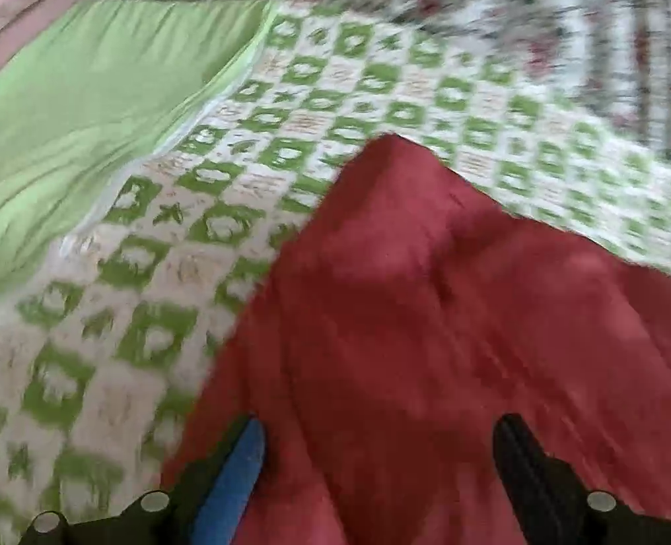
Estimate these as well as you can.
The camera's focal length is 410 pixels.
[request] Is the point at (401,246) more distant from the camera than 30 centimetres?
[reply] no
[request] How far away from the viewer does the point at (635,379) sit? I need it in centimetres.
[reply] 13.1 centimetres
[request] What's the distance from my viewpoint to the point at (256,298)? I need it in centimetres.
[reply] 14.9 centimetres
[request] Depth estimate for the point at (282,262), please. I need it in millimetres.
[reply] 163 millimetres
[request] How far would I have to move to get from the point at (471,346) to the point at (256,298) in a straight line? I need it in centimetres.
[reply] 7.9 centimetres
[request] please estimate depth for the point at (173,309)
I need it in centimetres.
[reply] 22.3 centimetres
